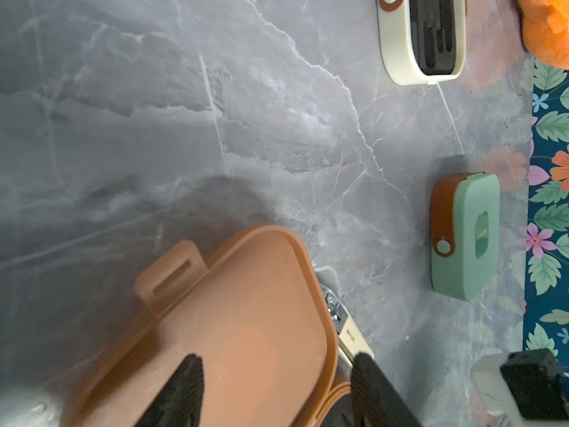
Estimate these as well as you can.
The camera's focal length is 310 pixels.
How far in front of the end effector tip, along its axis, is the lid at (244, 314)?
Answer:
Looks like 3.3 cm.
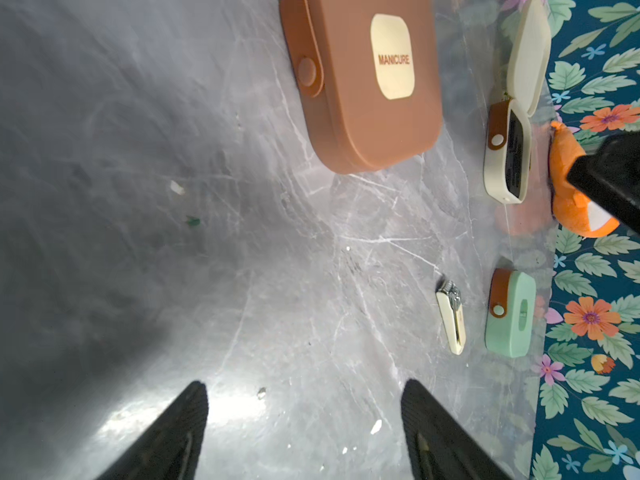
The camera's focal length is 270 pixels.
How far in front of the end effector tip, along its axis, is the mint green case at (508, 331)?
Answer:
Looks like 19.0 cm.
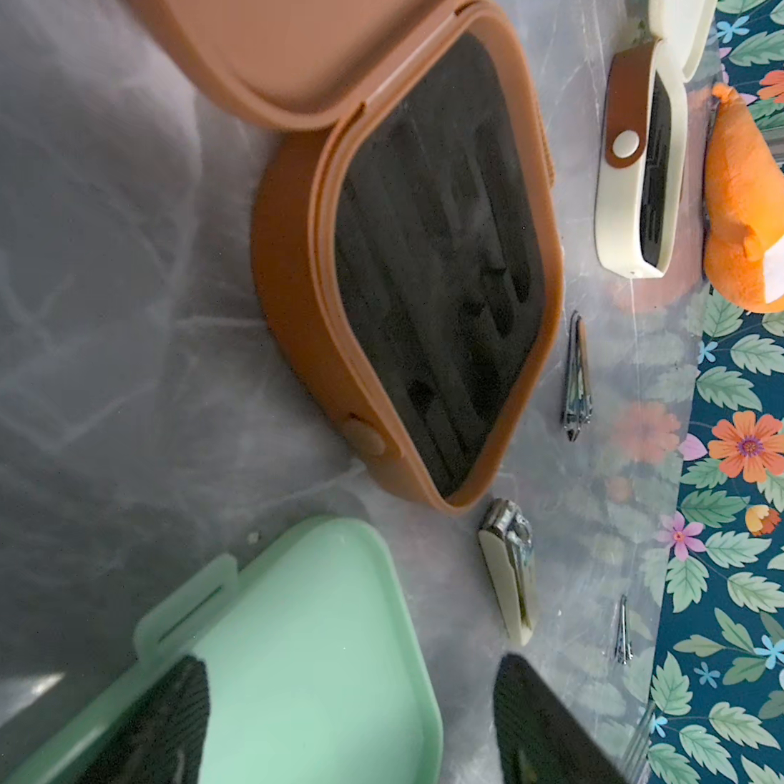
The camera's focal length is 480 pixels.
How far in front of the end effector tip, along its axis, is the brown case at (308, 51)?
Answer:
Looks like 4.1 cm.
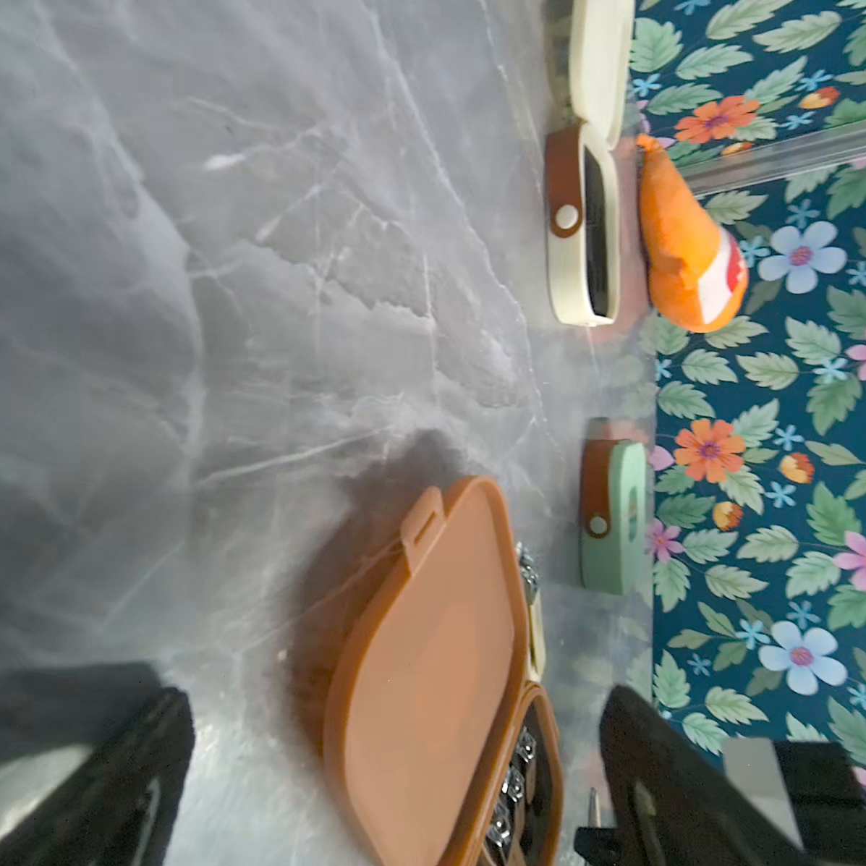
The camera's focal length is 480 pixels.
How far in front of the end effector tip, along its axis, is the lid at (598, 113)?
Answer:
Looks like 28.3 cm.
